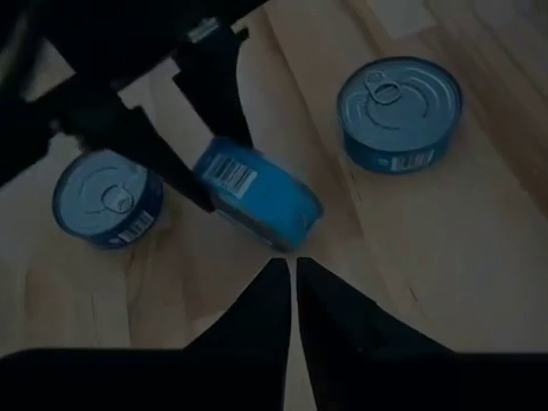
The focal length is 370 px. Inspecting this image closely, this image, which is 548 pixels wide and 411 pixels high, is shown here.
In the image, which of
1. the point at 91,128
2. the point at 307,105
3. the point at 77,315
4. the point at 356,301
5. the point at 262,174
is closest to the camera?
the point at 356,301

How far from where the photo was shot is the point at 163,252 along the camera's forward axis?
0.953 ft

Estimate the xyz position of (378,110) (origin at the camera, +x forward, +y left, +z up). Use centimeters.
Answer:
(27.3, -7.6, 6.9)

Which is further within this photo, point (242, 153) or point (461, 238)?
point (461, 238)

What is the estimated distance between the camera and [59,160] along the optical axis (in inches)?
14.07

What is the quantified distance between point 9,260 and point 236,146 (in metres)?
0.260

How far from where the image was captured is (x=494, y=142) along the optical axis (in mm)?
275

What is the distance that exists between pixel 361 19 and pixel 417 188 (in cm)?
18.6

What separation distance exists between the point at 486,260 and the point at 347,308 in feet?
0.688

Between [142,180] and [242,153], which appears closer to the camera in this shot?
[242,153]

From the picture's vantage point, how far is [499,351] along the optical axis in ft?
0.746

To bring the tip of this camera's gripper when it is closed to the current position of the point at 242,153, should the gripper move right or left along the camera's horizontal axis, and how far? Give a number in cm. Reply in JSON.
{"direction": "left", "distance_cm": 2.2}

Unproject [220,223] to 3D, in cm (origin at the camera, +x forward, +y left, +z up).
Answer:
(29.2, 4.2, -1.4)

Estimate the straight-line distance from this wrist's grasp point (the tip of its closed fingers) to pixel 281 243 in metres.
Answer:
0.101

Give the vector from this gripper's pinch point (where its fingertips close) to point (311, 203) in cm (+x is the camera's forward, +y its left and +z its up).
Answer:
(9.4, -1.5, 2.0)

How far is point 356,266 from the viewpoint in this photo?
0.256 m

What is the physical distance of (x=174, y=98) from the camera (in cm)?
36.1

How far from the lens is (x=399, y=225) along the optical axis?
263 millimetres

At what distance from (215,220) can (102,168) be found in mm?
105

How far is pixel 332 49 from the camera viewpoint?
34.6 centimetres

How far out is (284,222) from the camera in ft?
0.637

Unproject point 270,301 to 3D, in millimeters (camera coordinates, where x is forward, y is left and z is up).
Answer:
(74, 1, -19)

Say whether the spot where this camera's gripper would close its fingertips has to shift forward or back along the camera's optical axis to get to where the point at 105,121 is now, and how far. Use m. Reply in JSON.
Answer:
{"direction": "forward", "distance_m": 0.046}

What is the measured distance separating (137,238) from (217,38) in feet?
0.598

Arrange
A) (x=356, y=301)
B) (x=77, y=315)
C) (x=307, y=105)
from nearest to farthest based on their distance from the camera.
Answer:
1. (x=356, y=301)
2. (x=77, y=315)
3. (x=307, y=105)

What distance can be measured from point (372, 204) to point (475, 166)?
78 mm

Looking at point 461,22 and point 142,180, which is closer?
point 142,180
